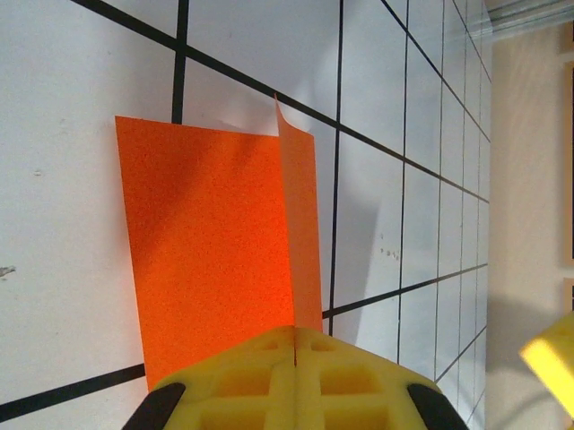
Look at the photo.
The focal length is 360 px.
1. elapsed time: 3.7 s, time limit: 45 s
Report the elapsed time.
The elapsed time is 3.7 s.
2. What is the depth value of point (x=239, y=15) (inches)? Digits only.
5.2
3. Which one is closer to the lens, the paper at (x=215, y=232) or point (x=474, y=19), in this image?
paper at (x=215, y=232)
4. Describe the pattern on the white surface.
It has black lines crossing to form a grid.
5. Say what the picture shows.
A yellow gripper is at an orange sheet of paper with one side folded over, lying on a white surface with black grid lines.
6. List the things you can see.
There is a folded sheet of paper, a white surface with a black grid, yellow gripper fingers and a yellow object at the right edge.
